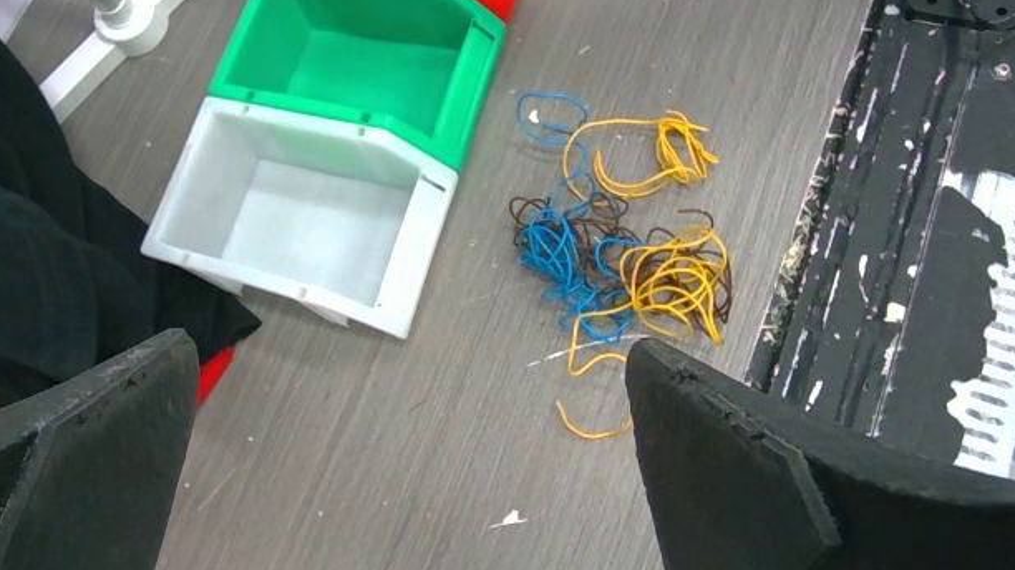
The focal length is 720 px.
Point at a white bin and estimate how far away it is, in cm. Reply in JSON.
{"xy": [305, 202], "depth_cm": 54.7}
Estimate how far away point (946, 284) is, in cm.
42.5
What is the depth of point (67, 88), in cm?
61.5
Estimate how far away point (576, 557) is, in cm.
43.2
